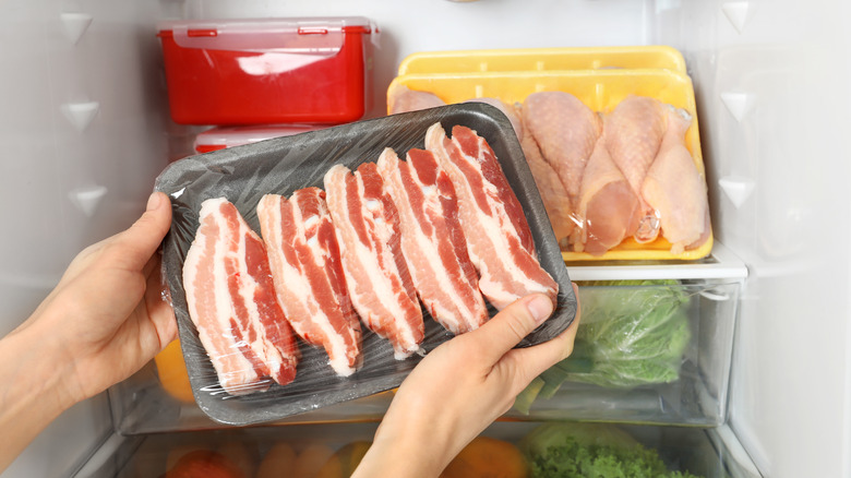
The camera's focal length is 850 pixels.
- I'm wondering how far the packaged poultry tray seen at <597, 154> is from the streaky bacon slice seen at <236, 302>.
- About 30.3 cm, straight-line.
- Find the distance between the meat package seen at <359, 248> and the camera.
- About 53.0 cm from the camera.
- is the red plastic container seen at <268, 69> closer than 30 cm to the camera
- nope
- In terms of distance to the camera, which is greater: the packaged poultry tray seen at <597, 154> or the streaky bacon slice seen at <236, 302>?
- Looks like the packaged poultry tray.
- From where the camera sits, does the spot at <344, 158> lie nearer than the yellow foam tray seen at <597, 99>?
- yep
